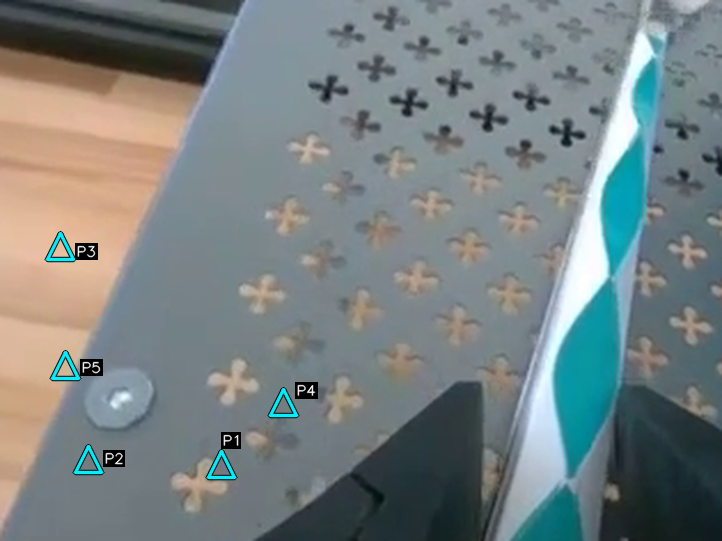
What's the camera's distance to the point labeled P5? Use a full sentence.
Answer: The point labeled P5 appears at a camera distance of 11.5 inches.
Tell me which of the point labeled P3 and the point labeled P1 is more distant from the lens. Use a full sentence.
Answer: From the camera's viewpoint, the farther of the point labeled P3 and the point labeled P1 is the point labeled P3.
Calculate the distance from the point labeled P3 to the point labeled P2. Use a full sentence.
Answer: The vector from the point labeled P3 to the point labeled P2 has a length of 8.8 inches.
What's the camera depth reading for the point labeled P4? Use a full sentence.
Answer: The point labeled P4 has a depth from the camera of 4.6 inches.
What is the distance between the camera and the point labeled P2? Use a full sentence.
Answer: Measured from the camera, the point labeled P2 is 4.5 inches away.
